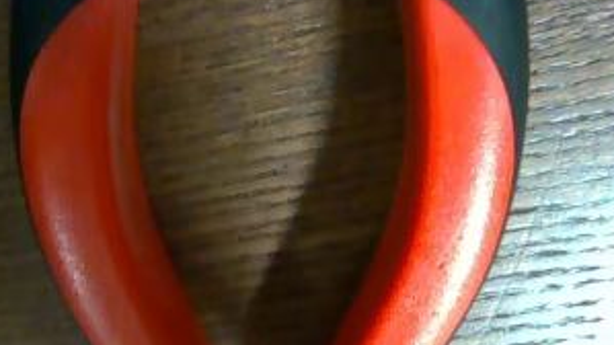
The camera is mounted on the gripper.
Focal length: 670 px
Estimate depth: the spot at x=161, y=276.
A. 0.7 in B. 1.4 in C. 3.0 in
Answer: C
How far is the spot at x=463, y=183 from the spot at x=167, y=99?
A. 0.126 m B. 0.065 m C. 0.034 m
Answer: C
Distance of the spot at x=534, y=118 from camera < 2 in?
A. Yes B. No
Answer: B
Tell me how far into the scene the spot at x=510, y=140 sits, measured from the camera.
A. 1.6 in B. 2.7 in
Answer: B
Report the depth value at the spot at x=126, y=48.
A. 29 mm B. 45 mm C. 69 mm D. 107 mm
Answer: C
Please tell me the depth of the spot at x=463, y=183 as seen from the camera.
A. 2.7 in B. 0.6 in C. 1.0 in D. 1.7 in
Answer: A
